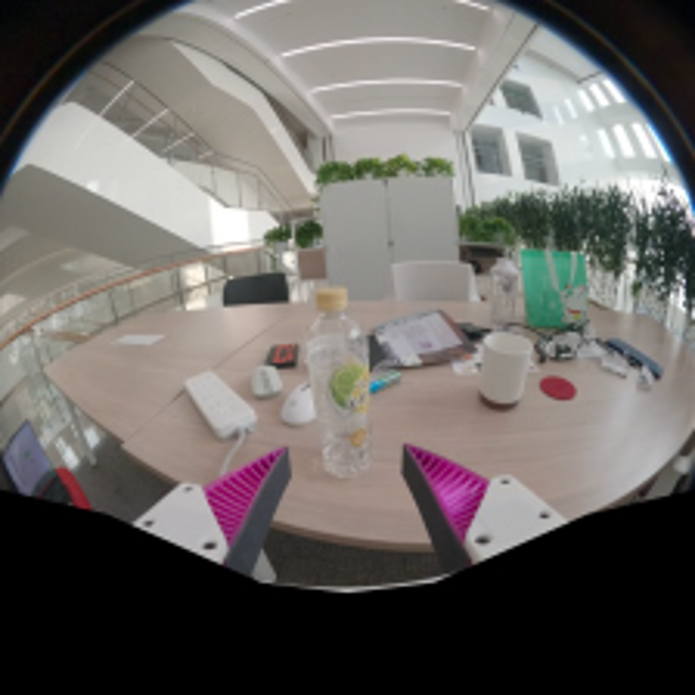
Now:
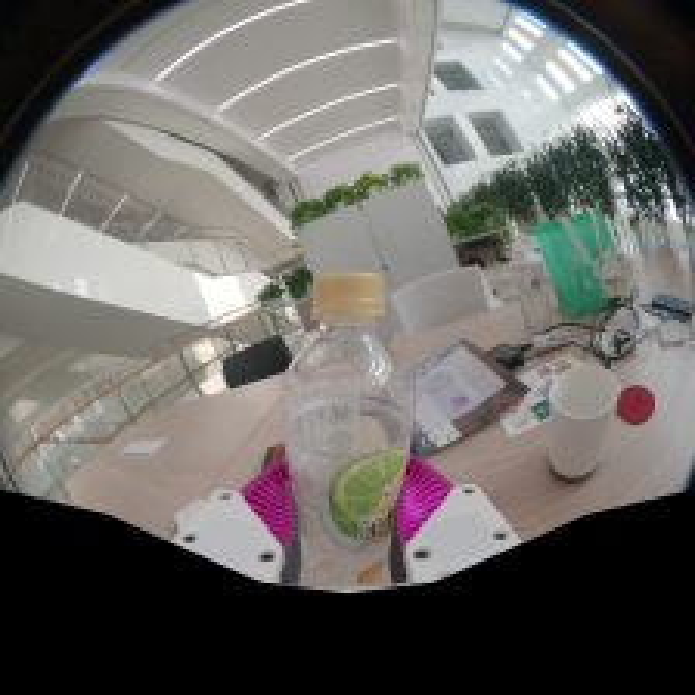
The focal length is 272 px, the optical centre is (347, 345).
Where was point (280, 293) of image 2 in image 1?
[287, 238]
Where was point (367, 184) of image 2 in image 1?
[399, 165]
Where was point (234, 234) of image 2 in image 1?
[256, 171]
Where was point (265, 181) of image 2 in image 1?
[301, 131]
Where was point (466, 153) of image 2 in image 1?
[503, 167]
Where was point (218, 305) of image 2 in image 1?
[223, 234]
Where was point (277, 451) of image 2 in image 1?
[280, 349]
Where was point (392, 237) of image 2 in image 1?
[405, 219]
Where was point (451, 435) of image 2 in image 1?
[415, 362]
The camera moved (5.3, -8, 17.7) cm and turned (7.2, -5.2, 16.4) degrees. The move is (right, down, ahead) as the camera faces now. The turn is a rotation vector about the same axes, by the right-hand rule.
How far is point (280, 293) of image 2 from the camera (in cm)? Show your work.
Match in image 1: (287, 238)
Lens distortion: too large to triangulate
Depth by eye ≈ 324.1 cm
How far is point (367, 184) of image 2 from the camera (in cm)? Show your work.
Match in image 1: (399, 165)
Lens distortion: too large to triangulate
Depth by eye ≈ 271.2 cm
